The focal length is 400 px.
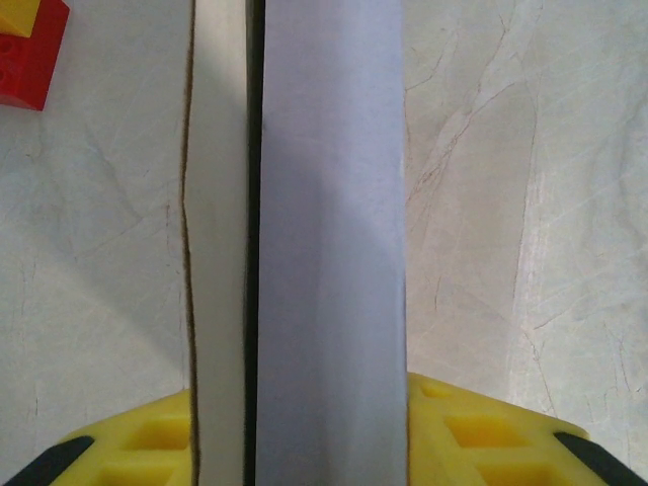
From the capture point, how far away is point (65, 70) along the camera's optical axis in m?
0.227

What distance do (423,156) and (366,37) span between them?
0.485 ft

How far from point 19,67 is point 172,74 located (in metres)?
0.077

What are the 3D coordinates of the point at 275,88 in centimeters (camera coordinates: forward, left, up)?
(6.6, 0.7, 2.6)

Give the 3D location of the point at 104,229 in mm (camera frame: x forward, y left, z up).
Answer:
(216, 117, 8)

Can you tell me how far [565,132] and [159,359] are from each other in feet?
0.798

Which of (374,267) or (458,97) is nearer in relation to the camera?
(374,267)

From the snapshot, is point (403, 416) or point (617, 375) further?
point (617, 375)

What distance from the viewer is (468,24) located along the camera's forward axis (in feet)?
0.703

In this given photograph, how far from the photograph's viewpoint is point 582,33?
0.688ft

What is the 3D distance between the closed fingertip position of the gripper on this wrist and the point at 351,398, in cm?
3.2

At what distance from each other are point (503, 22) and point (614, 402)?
203 mm

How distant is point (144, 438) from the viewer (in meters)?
0.070

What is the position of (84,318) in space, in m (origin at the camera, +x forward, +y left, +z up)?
(0.212, 0.126, -0.040)

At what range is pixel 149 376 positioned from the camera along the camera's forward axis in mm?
207

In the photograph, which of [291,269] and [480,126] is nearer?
[291,269]

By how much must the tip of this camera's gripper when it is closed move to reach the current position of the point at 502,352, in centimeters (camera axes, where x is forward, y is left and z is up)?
(10.4, -9.1, -1.9)

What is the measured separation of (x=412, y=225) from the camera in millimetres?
206

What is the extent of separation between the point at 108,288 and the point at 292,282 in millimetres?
185

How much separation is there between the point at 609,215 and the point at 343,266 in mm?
198

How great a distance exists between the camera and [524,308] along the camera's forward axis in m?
0.198

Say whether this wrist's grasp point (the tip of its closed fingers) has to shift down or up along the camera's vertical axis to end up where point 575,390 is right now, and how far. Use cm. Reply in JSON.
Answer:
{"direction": "down", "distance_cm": 3.6}

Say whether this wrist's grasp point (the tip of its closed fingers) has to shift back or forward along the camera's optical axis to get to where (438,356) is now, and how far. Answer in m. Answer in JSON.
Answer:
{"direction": "forward", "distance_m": 0.106}

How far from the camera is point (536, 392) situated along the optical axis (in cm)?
19.4

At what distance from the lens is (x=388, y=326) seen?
6.5 centimetres
